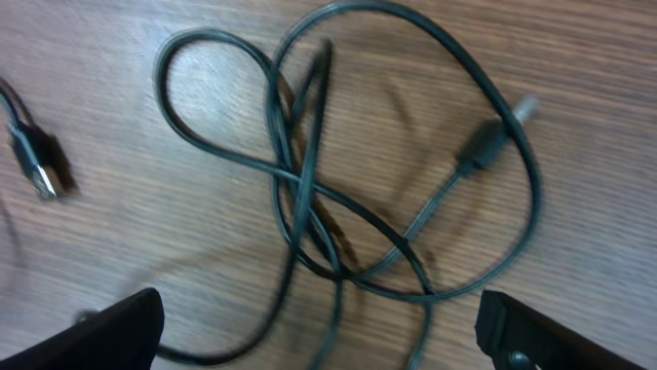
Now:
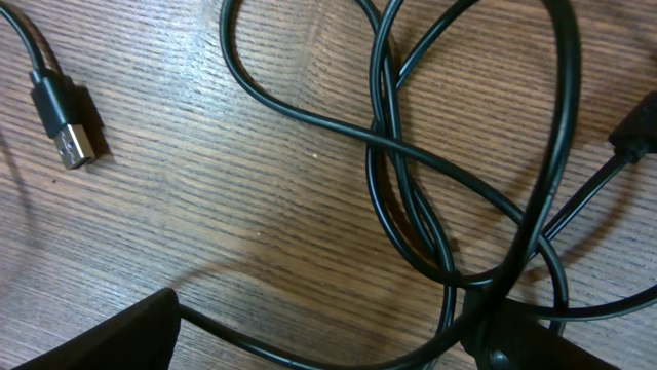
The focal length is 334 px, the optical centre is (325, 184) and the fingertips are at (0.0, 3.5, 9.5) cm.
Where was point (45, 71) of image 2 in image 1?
[20, 125]
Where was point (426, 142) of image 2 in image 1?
[320, 166]
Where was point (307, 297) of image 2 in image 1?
[239, 295]
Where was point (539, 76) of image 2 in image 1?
[402, 110]
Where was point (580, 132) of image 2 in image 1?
[437, 152]
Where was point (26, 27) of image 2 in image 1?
[4, 90]
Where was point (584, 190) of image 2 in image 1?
[434, 200]
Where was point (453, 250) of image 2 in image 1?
[348, 251]
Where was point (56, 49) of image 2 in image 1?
[29, 106]
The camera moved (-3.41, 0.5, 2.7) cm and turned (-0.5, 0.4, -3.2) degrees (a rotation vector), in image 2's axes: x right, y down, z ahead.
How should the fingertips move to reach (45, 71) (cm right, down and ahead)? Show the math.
In image 1: (20, 125)
Lens distortion: small
With the camera's turn undone = (20, 125) rotated by (0.5, -0.4, 3.2) degrees = (19, 104)
Shift in y = 104 - 71 = 33 px
Pixels from centre = 104 - 184 = -80 px
Depth = (focal length * move down - pixels from centre * move ahead) / shift = (334 * 0.5 - (-80) * 2.7) / 33 = (167 - (-216)) / 33 = 383 / 33 = 11.6 cm
Right of the camera = (x - centre x) * depth / focal length = (45 - 325) * 11.6 / 334 = -9.7 cm
Down from the camera = (y - centre y) * depth / focal length = (71 - 184) * 11.6 / 334 = -3.9 cm
From the fingertips = (right, down, depth) - fingertips = (-9.7, -3.9, 11.6) - (0.0, 3.5, 9.5) = (-9.7, -7.4, 2.1) cm
Is that point where the fingertips would close? no
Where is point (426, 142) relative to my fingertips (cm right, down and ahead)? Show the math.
In image 1: (320, 166)
Lens distortion: small
With the camera's turn undone = (320, 166) rotated by (0.5, -0.4, 3.2) degrees = (319, 163)
Shift in x = 319 - 426 = -107 px
Pixels from centre = 319 - 325 = -6 px
Depth = (focal length * move right - pixels from centre * move ahead) / shift = (334 * (-3.41) - (-6) * 2.7) / (-107) = (-1138.94 - (-16.2)) / (-107) = -1122.74 / (-107) = 10.5 cm
Right of the camera = (x - centre x) * depth / focal length = (426 - 325) * 10.5 / 334 = 3.2 cm
Down from the camera = (y - centre y) * depth / focal length = (142 - 184) * 10.5 / 334 = -1.3 cm
From the fingertips = (right, down, depth) - fingertips = (3.2, -1.3, 10.5) - (0.0, 3.5, 9.5) = (3.2, -4.8, 1.0) cm
Is that point where the fingertips would close? no
